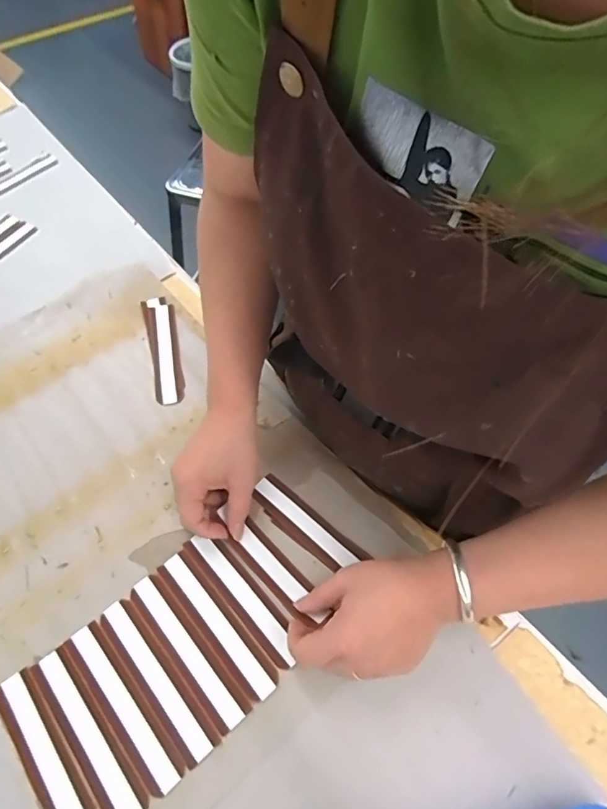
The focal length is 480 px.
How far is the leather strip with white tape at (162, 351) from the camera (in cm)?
57.0
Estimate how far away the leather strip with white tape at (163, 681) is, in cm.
39.6
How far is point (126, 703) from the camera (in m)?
0.388
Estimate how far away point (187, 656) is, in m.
0.402
